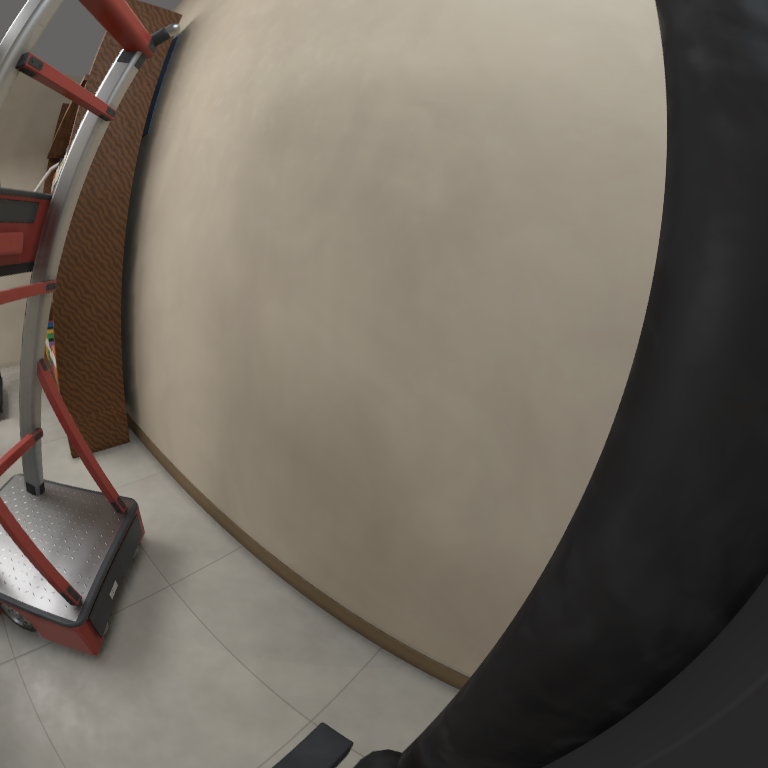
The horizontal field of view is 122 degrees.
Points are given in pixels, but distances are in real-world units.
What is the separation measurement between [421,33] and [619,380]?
0.758m

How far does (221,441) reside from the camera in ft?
3.499

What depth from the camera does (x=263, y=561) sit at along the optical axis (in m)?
1.077

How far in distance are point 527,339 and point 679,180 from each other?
477 millimetres

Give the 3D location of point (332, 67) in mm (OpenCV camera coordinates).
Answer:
(-120, -736, 607)

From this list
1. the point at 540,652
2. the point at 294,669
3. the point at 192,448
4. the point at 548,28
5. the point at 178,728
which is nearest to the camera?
the point at 540,652

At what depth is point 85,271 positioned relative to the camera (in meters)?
1.120

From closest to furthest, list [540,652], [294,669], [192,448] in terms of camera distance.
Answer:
[540,652] < [294,669] < [192,448]

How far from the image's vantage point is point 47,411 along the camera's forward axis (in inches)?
60.68

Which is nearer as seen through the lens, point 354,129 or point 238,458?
point 354,129

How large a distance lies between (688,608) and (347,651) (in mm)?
1036

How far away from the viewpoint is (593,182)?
1.371ft

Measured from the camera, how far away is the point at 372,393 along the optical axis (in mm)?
706

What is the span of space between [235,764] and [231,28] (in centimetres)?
218.3

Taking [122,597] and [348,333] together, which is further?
[122,597]

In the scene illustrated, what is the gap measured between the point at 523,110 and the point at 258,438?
0.969 m

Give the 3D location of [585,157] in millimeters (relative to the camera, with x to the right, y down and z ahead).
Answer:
(306, -344, 413)

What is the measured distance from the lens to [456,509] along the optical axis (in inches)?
25.52

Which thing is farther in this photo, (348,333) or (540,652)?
(348,333)

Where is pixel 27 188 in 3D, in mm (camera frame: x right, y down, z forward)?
(-2880, -1579, 1568)

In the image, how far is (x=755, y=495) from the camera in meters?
0.057

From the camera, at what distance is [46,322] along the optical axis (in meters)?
0.664

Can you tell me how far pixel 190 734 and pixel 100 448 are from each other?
56.15 inches
